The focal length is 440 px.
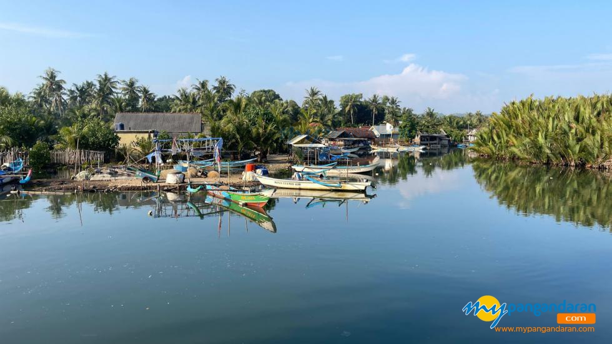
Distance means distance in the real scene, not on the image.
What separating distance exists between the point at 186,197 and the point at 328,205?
27.8ft

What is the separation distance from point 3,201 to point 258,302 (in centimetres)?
1988

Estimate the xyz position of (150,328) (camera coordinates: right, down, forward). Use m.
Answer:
(-3.46, 3.48, 9.88)

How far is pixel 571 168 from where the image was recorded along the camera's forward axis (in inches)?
1625

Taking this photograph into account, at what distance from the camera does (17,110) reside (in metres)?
42.2

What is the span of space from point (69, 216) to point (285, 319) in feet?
49.4

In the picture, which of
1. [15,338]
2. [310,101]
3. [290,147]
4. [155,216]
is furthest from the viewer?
[310,101]

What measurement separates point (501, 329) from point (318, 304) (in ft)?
13.8

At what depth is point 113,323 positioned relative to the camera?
1012cm

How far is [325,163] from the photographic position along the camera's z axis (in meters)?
44.1

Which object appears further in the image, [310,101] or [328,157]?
[310,101]

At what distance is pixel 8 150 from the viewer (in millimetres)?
34719

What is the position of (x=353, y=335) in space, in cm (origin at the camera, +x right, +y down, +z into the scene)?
(101, 352, 952)

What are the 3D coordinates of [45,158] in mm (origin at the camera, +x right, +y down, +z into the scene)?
(-20582, -1038, 35062)

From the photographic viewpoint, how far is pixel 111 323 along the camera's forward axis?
10.1 metres

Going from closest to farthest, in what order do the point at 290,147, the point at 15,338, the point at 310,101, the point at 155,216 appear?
the point at 15,338
the point at 155,216
the point at 290,147
the point at 310,101

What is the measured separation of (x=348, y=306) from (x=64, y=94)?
221ft

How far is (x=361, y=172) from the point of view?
37469 millimetres

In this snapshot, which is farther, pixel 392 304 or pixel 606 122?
pixel 606 122

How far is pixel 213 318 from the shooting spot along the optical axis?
1026 centimetres

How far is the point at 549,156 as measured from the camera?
43.9 metres

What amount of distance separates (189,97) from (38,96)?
23506 mm

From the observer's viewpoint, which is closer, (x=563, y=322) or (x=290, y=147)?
(x=563, y=322)
